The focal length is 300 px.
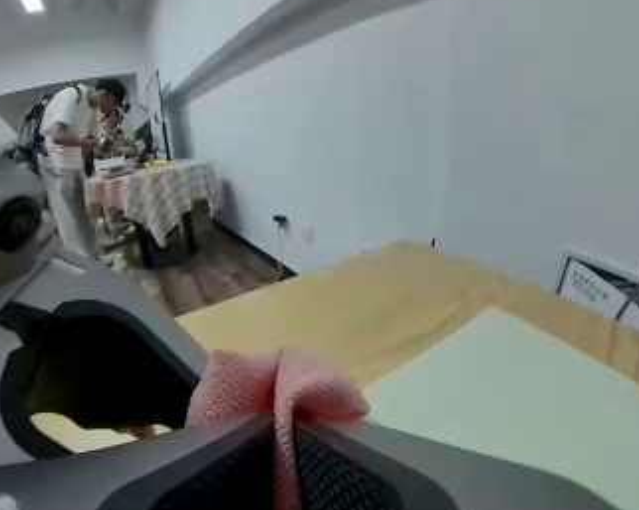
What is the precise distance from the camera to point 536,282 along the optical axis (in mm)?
646

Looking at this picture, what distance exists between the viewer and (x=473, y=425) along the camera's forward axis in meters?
0.126

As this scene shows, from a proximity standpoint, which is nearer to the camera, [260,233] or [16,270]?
[16,270]

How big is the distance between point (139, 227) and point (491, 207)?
2.210 m

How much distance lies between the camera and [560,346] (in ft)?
0.544

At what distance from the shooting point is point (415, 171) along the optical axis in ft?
3.189

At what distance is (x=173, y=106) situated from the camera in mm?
3170

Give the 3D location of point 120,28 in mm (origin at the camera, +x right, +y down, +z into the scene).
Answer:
(-2734, -3260, 3117)

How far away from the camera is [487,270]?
39.4 cm

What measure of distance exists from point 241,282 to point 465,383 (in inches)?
72.87

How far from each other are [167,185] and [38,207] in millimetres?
1950

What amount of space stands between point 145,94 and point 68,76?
1.280 m

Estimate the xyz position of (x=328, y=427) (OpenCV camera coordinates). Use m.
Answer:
(0.004, 0.057, 0.092)

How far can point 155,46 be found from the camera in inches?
113.28

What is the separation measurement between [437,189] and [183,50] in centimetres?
245.0

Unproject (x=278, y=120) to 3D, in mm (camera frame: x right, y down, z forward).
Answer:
(-209, -728, 1525)

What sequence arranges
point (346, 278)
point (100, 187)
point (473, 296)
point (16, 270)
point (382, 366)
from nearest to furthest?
point (16, 270)
point (382, 366)
point (473, 296)
point (346, 278)
point (100, 187)

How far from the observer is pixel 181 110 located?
9.829ft

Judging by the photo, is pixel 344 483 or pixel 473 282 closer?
pixel 344 483

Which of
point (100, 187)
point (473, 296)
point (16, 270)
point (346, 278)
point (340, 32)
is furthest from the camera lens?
point (100, 187)

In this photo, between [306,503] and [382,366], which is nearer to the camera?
[306,503]

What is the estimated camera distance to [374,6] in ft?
2.856

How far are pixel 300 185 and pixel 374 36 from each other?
2.611 ft
